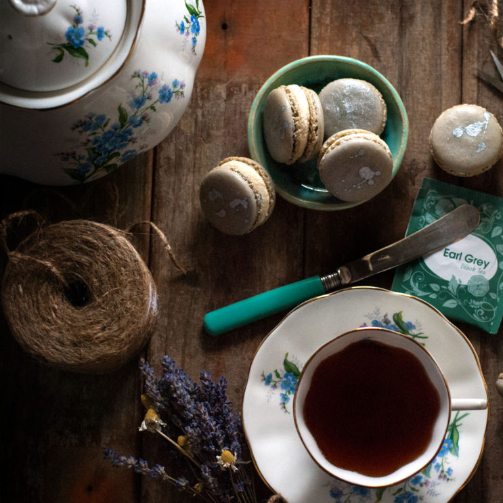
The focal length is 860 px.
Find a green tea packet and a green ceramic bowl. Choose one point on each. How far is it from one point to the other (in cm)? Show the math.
Green tea packet: pixel (467, 258), depth ≈ 50.5 cm
Green ceramic bowl: pixel (316, 79), depth ≈ 50.2 cm
Gap across the image ≈ 13.7 cm
Depth gap = 50.5 - 50.2 = 0.3 cm
Distance = √(gap across the image² + depth gap²) = √(13.7² + 0.3²) = 13.7 cm
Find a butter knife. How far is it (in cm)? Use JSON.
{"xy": [347, 271], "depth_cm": 49.3}
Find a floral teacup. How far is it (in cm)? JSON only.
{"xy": [374, 406], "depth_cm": 45.8}
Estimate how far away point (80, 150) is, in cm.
41.9
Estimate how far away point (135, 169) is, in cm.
50.7
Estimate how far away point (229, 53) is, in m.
0.511
